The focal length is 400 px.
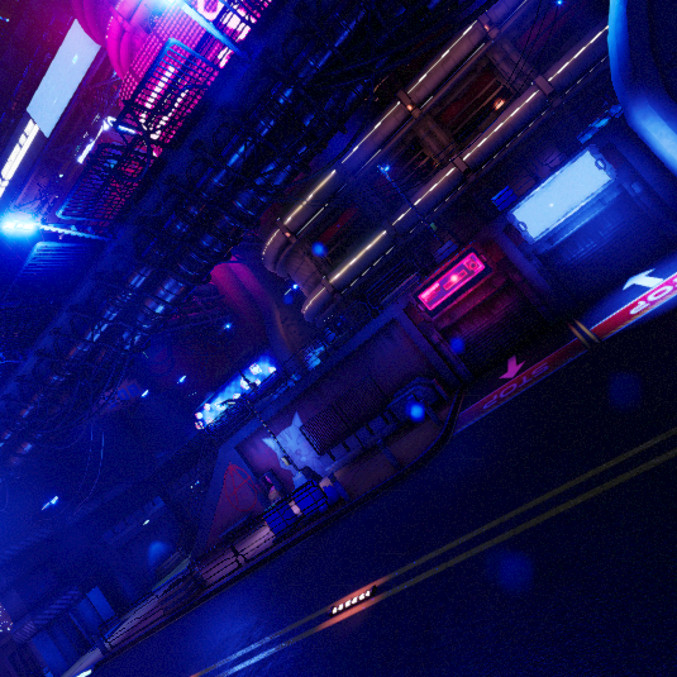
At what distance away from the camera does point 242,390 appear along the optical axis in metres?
38.6

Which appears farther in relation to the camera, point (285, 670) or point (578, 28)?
point (578, 28)

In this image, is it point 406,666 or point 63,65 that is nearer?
point 406,666

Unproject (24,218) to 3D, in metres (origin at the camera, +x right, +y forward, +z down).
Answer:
(-35.04, 46.95, -13.64)

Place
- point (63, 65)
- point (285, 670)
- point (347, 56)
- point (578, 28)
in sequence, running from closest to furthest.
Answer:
point (285, 670) < point (347, 56) < point (578, 28) < point (63, 65)

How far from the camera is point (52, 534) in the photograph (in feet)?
95.2

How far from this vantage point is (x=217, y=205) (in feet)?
48.3

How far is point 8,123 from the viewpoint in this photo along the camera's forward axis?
42.5 m

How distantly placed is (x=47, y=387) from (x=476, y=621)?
805 inches

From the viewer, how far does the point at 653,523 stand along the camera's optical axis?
458cm

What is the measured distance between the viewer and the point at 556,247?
1583 cm

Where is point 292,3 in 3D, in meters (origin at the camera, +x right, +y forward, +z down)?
(-1.21, 10.66, -9.14)

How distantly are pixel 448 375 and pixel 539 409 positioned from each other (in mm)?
8027

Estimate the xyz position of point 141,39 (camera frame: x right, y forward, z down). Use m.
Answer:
(-13.40, 27.50, -20.46)

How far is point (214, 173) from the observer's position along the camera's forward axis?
13873 mm

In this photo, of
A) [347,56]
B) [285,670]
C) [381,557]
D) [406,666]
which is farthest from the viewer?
[347,56]

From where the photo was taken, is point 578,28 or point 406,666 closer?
point 406,666

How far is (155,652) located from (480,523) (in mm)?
14664

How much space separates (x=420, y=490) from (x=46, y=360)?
17514 millimetres

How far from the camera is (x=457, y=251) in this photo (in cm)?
1656

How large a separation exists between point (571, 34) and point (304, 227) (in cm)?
1702

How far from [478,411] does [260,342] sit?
2736cm

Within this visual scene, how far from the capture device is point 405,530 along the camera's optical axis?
9.23 metres
